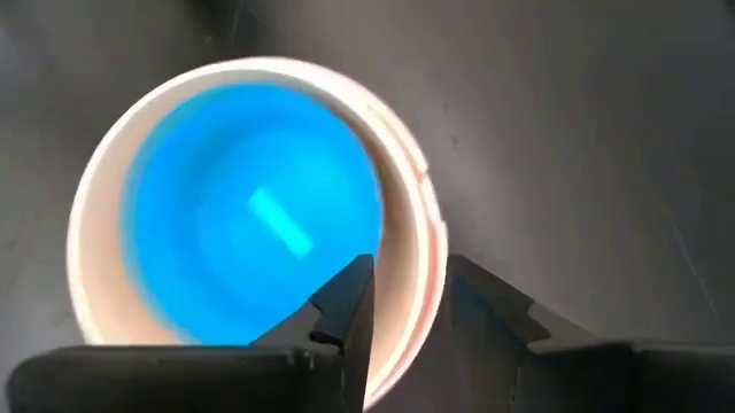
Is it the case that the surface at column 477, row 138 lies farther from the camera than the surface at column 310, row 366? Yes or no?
Yes

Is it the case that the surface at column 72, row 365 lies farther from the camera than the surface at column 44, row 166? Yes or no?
No

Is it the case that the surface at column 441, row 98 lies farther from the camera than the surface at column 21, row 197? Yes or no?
No

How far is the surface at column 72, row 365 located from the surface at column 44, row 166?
Between the surface at column 72, row 365 and the surface at column 44, row 166, the distance is 39.5 cm.

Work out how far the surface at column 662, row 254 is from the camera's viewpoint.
Along the camera's viewing axis, the surface at column 662, row 254 is 25.5 cm out.

